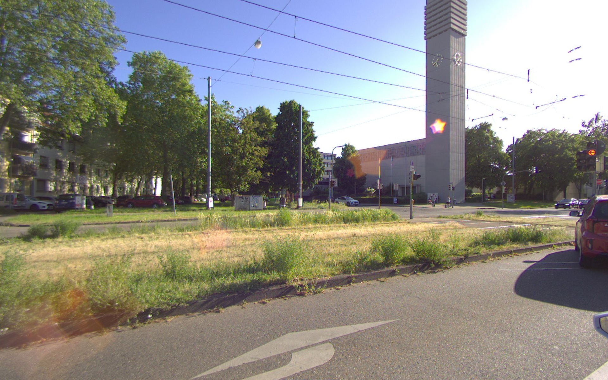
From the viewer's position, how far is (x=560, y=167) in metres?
63.6

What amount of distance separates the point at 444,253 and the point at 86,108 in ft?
96.9

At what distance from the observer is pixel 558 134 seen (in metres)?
67.9

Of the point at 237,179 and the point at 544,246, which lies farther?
the point at 237,179

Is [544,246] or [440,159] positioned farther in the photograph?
[440,159]

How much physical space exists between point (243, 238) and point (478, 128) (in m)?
71.7

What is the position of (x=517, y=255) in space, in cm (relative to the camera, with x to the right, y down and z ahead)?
(501, 143, 739)

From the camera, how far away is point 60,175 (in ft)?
155

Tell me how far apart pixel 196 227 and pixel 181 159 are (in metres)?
27.5

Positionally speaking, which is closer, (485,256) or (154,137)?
(485,256)

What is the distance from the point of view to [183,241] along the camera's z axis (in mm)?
8452

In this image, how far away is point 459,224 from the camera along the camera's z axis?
13.7 metres

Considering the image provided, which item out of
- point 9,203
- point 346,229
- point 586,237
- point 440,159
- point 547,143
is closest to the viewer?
point 586,237

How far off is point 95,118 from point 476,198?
201 feet

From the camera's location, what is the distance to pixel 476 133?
67.3 m

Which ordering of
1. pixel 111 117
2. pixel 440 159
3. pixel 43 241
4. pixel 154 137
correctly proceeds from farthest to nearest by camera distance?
pixel 440 159, pixel 154 137, pixel 111 117, pixel 43 241

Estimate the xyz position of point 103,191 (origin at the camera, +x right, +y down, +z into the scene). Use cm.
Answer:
(-4056, -22, 6238)

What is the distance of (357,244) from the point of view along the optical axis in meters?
7.93

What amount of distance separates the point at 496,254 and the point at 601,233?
1923 millimetres

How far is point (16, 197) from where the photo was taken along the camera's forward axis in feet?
96.3

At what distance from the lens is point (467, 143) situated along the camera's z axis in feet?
221

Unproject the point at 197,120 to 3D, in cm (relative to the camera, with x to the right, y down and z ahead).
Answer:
(-1362, -866, 3904)

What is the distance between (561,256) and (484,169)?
2675 inches
